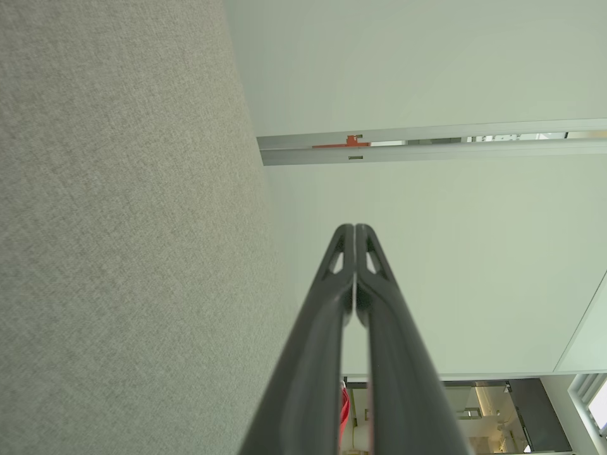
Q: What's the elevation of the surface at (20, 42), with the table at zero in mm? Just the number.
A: 0
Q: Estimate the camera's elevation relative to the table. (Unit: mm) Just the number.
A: 152
